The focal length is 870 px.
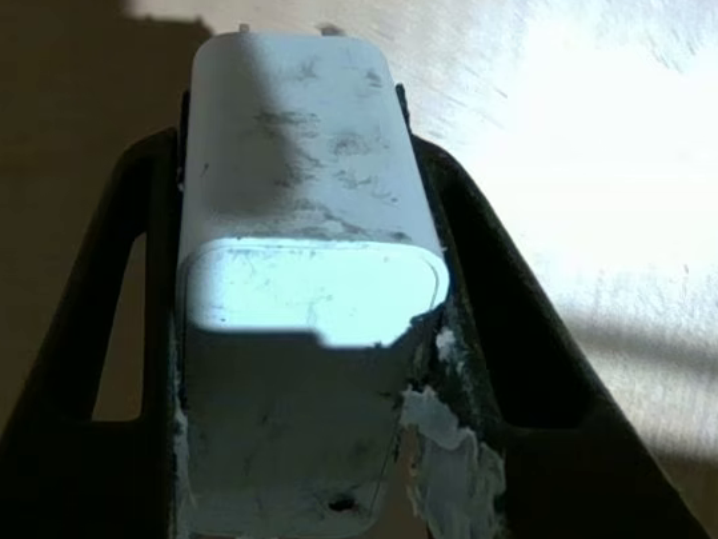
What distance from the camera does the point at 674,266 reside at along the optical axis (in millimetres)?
260

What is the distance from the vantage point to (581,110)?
0.25 m

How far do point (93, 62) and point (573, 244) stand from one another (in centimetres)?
14.9

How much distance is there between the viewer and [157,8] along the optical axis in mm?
245

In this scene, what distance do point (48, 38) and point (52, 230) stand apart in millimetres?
59

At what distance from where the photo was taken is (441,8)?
24.6cm

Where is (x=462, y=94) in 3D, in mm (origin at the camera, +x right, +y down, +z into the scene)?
(28, -50, 250)

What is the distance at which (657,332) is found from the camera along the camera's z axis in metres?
0.26

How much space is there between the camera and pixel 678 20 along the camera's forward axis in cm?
24.7

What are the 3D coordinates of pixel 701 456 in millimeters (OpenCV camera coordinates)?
(95, 52, 269)

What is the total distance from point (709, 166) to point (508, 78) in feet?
0.20

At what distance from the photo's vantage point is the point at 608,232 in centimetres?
25.8

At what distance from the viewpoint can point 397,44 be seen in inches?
9.73

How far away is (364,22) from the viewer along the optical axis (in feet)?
0.81

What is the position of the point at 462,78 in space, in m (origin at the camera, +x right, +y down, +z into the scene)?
(0.028, -0.054, 0.249)
